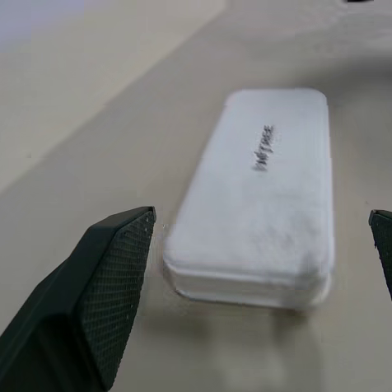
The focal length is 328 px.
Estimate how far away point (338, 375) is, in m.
0.127
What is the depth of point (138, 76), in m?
0.363
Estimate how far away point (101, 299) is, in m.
0.065
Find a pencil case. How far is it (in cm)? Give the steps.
Pixel: (263, 198)
Opposite edges: (184, 198), (332, 198)
Size in pixels = 332 - 184 = 148 px
True size ≈ 7.3 cm
Depth = focal length · true size / size in pixels = 328 · 7.3 / 148 = 16.2 cm
